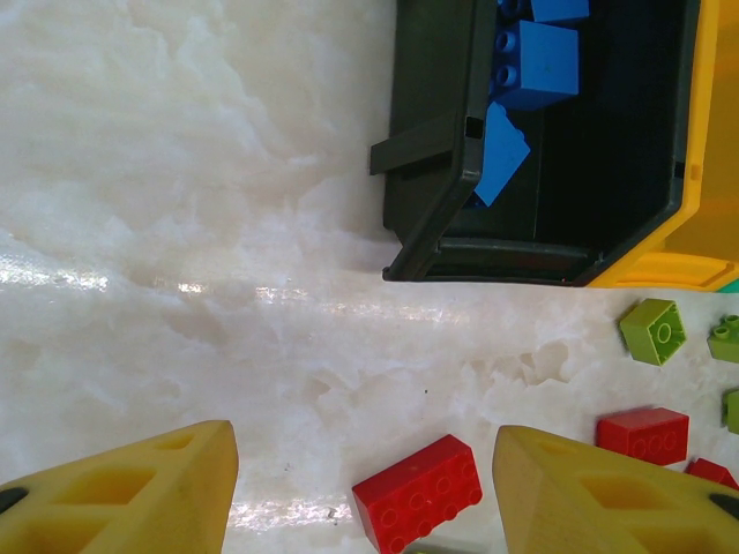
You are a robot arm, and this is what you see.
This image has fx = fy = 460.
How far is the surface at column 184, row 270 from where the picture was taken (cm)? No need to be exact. 19 cm
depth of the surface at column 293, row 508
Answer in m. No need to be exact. 0.22 m
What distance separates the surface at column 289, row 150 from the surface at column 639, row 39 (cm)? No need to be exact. 17 cm
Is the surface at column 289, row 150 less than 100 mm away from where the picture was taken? no
